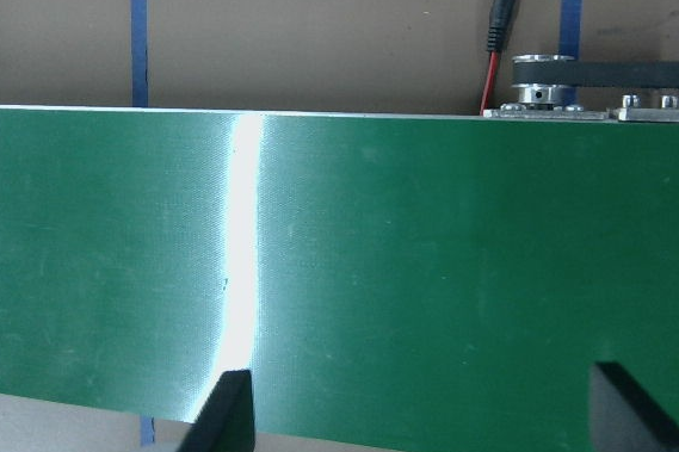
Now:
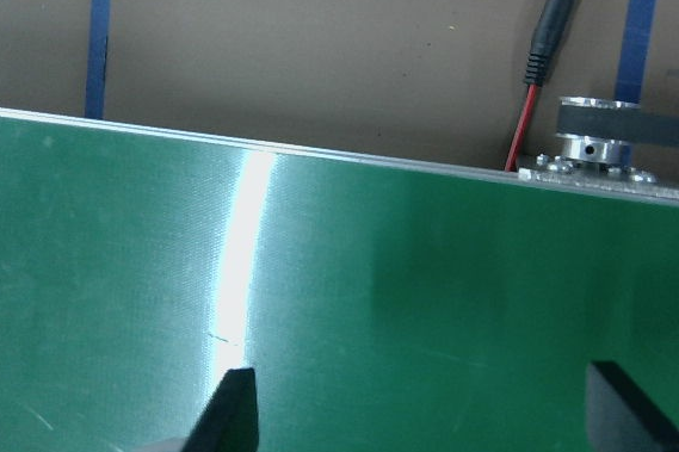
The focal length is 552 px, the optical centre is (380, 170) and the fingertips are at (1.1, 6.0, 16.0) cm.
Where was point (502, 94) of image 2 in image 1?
[471, 62]
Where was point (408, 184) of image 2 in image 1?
[382, 131]
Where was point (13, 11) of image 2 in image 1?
[65, 30]
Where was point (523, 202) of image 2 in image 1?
[486, 134]
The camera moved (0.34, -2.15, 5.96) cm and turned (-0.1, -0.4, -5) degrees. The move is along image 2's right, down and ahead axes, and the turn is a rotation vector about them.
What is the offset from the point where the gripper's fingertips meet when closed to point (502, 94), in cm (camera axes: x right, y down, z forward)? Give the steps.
In image 1: (471, 62)
Lens distortion: small
Corrected for the turn = (471, 62) rotated by (0.1, 0.4, 5) degrees = (484, 69)
Shift in y = 69 - 94 = -25 px
Pixels from centre = 69 - 170 = -101 px
Depth = (focal length * move down - pixels from centre * move ahead) / shift = (552 * (-2.15) - (-101) * 5.96) / (-25) = (-1186.8 - (-601.96)) / (-25) = -584.84 / (-25) = 23.4 cm
Right of the camera = (x - centre x) * depth / focal length = (502 - 380) * 23.4 / 552 = 5.2 cm
Down from the camera = (y - centre y) * depth / focal length = (94 - 170) * 23.4 / 552 = -3.2 cm
From the fingertips = (right, down, depth) - fingertips = (5.2, -3.2, 23.4) - (1.1, 6.0, 16.0) = (4.1, -9.2, 7.4) cm
Between the fingers? no
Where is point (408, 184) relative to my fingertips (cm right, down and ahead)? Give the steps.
In image 1: (382, 131)
Lens distortion: small
Corrected for the turn = (382, 131) rotated by (0.1, 0.4, 5) degrees = (389, 131)
Shift in y = 131 - 184 = -53 px
Pixels from centre = 131 - 170 = -39 px
Depth = (focal length * move down - pixels from centre * move ahead) / shift = (552 * (-2.15) - (-39) * 5.96) / (-53) = (-1186.8 - (-232.44)) / (-53) = -954.36 / (-53) = 18.0 cm
Right of the camera = (x - centre x) * depth / focal length = (408 - 380) * 18.0 / 552 = 0.9 cm
Down from the camera = (y - centre y) * depth / focal length = (184 - 170) * 18.0 / 552 = 0.5 cm
From the fingertips = (right, down, depth) - fingertips = (0.9, 0.5, 18.0) - (1.1, 6.0, 16.0) = (-0.2, -5.5, 2.0) cm
Between the fingers? no
